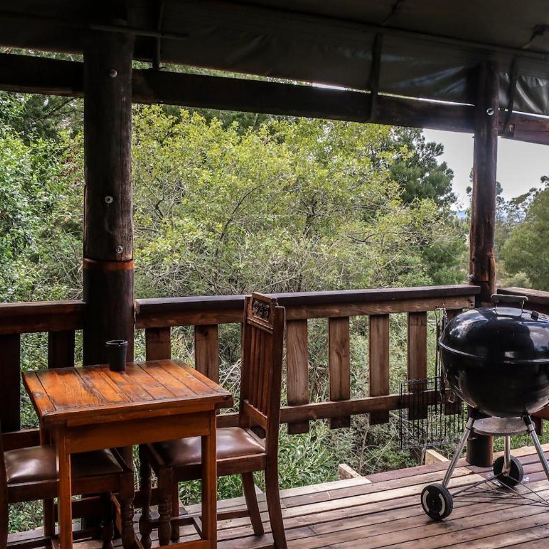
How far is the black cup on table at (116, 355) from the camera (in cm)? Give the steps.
Opposite edges: (117, 339), (117, 372)
Actual size: about 12.3 cm
Size in pixels = 372 - 339 = 33 px
Focal length: about 650 px
Distance = focal length * actual size / size in pixels = 650 * 12.3 / 33 = 242.3 cm
